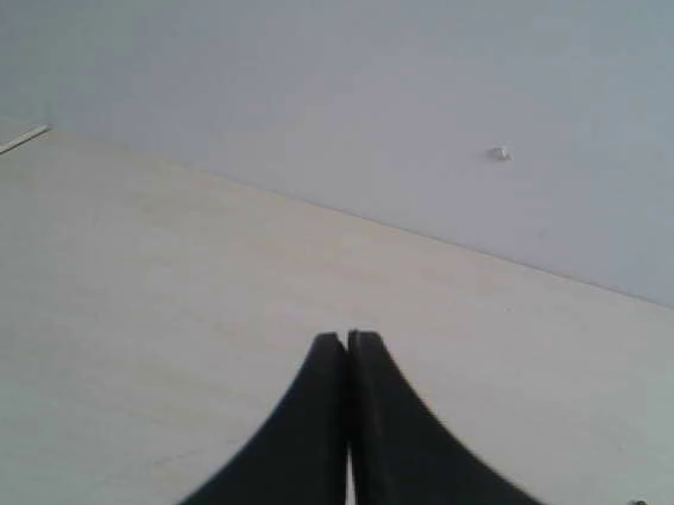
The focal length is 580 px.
Can you tell me whether the point at (268, 483) or the point at (12, 140) is closer to the camera? point at (268, 483)
Can you tell me whether the point at (372, 390) or the point at (600, 77) is closer to the camera? point at (372, 390)
Can you tell me whether the point at (320, 424) or the grey wall located at (438, 57) is closer to the camera? point at (320, 424)
How far into the scene is the point at (352, 247), counting from the camera? Measure in centimetres. No need to be exact. Leave out the unit. 65
Estimate depth: the point at (228, 213). Measure in centimetres. No need to be exact. Leave out the unit. 65
Measure the straight-line distance from the point at (372, 390) to the grey wall located at (438, 57). Measure in centimetres. No need to be exact. Leave out the unit. 58
